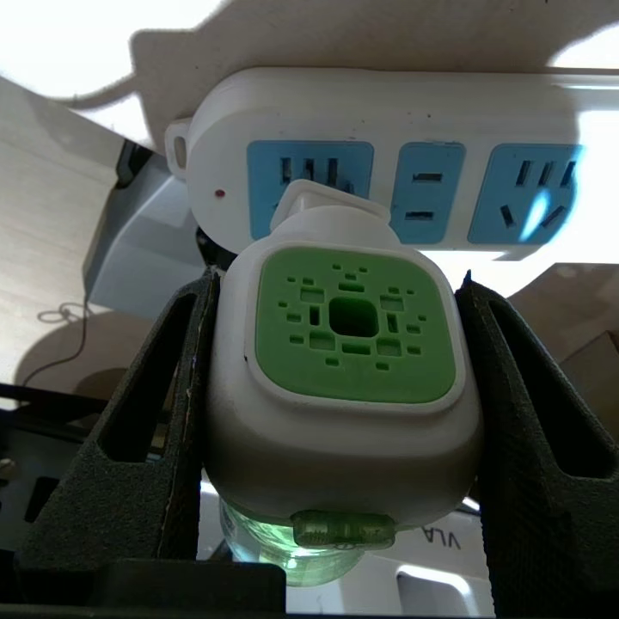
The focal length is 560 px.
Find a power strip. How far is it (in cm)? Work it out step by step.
Pixel: (615, 168)
Edge pixels: (486, 258), (490, 74)
Apparent span = sqrt((490 - 486)^2 + (258 - 74)^2) = 184 px
Actual span: about 5.9 cm
Distance from the camera = focal length * actual span / apparent span = 560 * 5.9 / 184 = 18.0 cm
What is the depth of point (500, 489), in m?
0.088
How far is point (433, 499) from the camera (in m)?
0.090
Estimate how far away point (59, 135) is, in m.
1.003
